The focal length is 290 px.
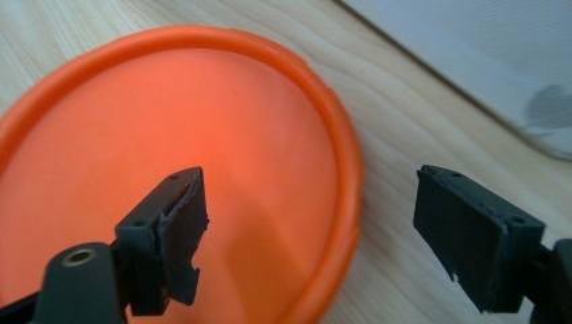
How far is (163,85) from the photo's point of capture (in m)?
0.138

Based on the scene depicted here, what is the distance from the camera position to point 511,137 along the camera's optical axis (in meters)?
0.126

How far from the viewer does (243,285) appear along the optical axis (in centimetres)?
9.4

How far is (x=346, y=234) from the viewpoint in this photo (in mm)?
94

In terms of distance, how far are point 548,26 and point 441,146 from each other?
5.3 centimetres

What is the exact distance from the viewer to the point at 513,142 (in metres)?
0.126

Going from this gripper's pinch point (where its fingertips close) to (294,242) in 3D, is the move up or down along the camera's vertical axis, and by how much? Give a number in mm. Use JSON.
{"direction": "down", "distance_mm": 20}

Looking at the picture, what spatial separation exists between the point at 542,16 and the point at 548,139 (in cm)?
4.9

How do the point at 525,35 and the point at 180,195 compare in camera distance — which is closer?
the point at 180,195

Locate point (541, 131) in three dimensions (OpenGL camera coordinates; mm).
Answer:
(101, 12, -115)

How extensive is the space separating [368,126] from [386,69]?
0.034 metres

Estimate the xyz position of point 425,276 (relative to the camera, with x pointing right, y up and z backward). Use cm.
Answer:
(5.2, -4.3, -10.9)

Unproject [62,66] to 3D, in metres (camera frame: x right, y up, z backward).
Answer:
(-0.109, 0.047, -0.143)

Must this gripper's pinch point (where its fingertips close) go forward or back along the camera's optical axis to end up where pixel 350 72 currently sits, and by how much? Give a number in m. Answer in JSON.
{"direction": "forward", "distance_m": 0.034}

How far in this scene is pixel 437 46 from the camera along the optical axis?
12.8cm

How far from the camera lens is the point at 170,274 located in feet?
0.217

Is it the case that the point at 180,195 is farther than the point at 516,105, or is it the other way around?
the point at 516,105

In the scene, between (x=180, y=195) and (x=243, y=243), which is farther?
(x=243, y=243)

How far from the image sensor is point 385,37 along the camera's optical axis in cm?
15.3

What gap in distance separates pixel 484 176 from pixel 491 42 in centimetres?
5.2

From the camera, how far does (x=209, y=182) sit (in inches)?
4.40

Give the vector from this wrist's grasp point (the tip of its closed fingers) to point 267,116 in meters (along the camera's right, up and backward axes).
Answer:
(-0.016, 0.025, -0.011)

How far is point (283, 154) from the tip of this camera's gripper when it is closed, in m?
0.013

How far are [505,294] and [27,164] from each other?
0.168m

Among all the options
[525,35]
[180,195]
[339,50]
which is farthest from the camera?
[339,50]

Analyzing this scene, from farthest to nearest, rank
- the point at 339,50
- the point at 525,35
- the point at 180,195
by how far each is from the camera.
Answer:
the point at 339,50 > the point at 525,35 > the point at 180,195

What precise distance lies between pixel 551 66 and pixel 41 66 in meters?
0.239
